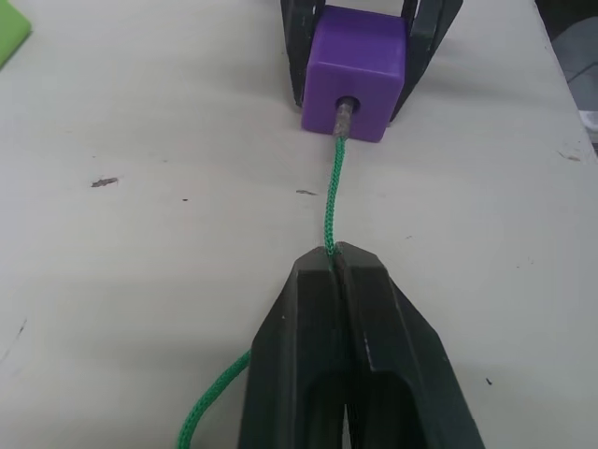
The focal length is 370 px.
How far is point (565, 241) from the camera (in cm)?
10.9
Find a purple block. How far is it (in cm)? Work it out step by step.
Location: (358, 47)
Edges: (307, 66), (403, 82)
Size in pixels = sqrt((403 - 307)^2 + (82 - 66)^2) = 97 px
Physical size ≈ 2.7 cm
Depth = focal length * physical size / size in pixels = 370 * 2.7 / 97 = 10.3 cm
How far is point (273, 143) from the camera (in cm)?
12.2
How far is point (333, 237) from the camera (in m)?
0.104
